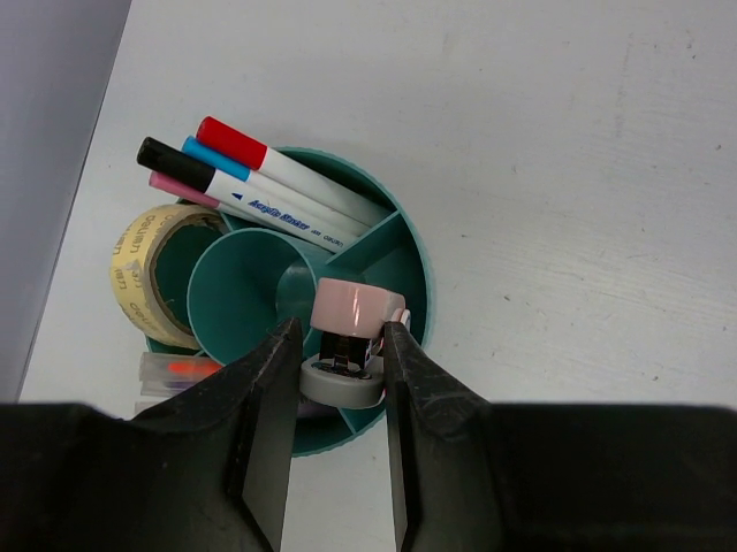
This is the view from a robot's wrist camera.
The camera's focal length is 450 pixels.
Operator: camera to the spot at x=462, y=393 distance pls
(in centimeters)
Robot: About 8.3 cm.
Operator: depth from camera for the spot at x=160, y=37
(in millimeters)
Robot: That's 352 mm.
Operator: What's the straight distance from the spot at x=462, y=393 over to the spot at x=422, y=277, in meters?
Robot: 0.185 m
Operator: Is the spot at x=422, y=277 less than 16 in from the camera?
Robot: Yes.
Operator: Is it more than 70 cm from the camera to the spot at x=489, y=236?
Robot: No.
